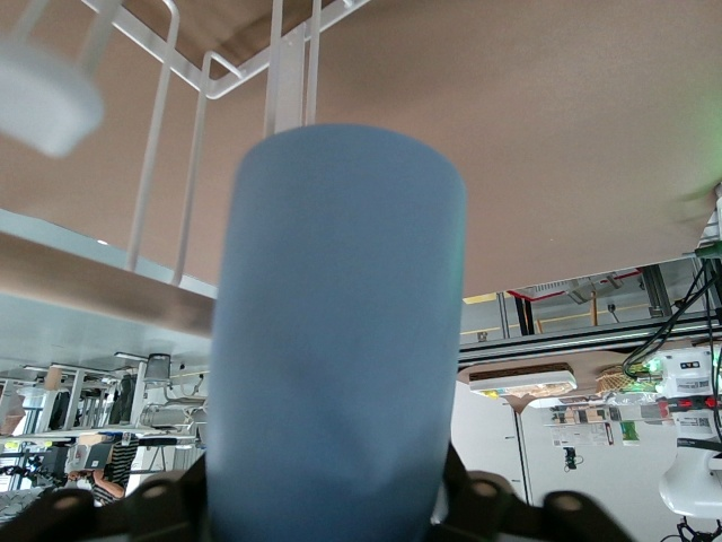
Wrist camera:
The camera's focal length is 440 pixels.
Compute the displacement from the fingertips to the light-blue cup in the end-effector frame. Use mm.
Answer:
right by 5 mm / up by 55 mm / back by 69 mm
